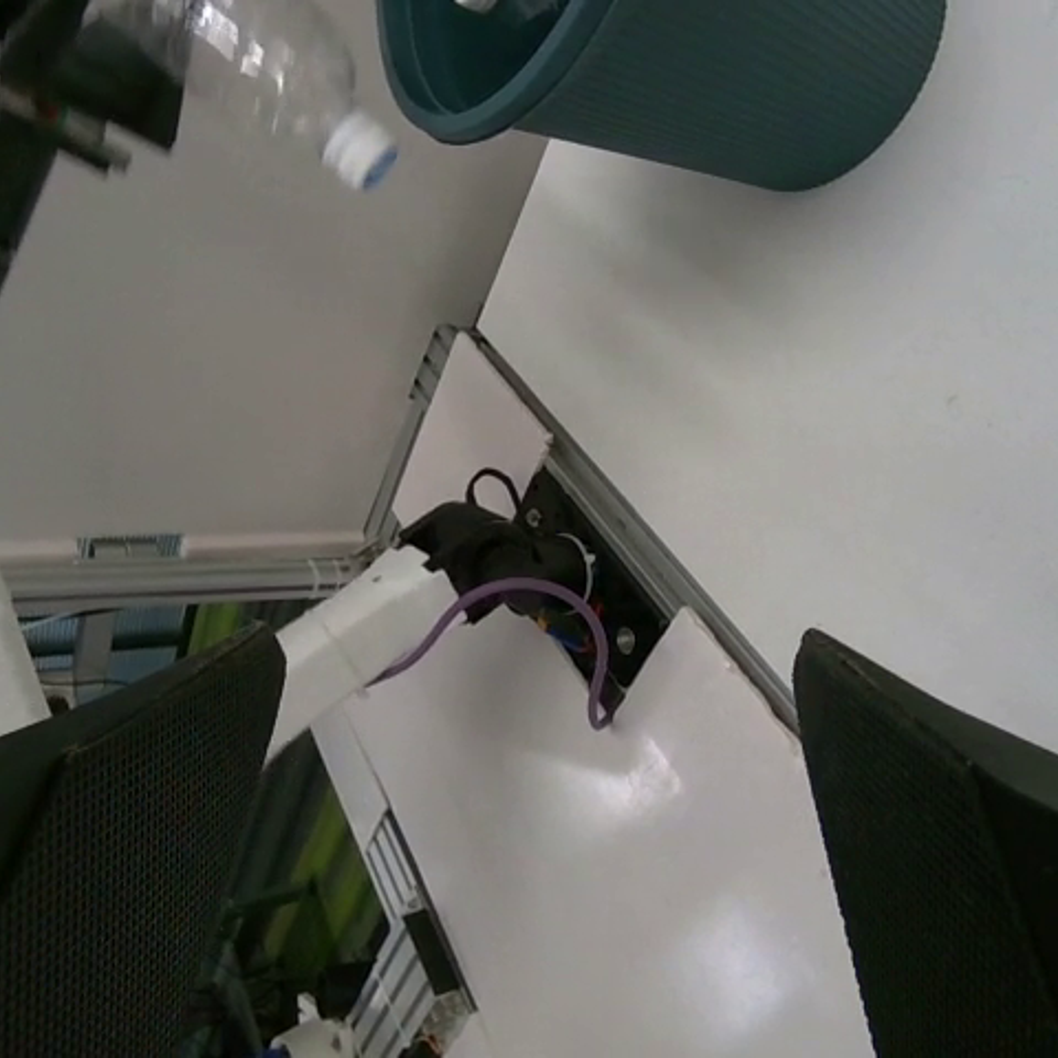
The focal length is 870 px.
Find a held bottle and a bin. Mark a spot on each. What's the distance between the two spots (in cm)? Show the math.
Held bottle: pixel (276, 78), depth ≈ 39.7 cm
Bin: pixel (750, 89), depth ≈ 41.2 cm
Offset in the image plane ≈ 22.3 cm
Depth offset = 41.2 - 39.7 = 1.5 cm
Total distance = √(offset in the image plane² + depth offset²) = √(22.3² + 1.5²) = 22.4 cm
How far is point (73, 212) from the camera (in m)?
0.641
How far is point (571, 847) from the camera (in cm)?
72.6
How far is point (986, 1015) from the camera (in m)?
0.080
